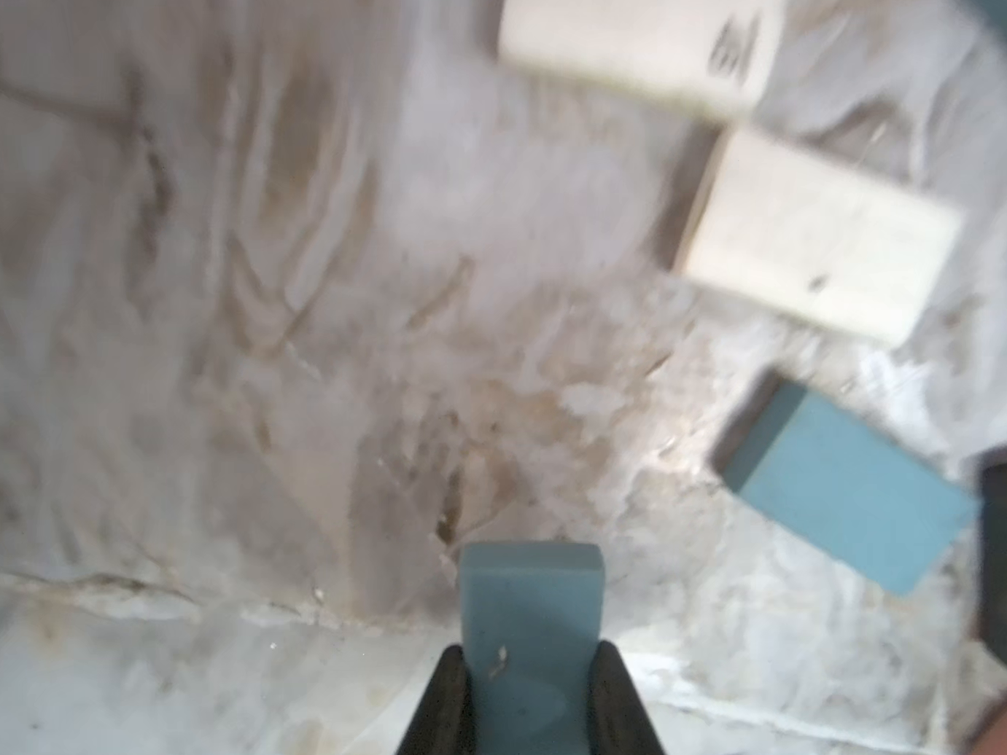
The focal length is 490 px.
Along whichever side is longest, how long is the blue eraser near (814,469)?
Around 4.5 centimeters, longest side.
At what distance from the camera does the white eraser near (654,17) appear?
I'd say 7.6 centimeters.
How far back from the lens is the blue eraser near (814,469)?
Approximately 9.5 centimeters.
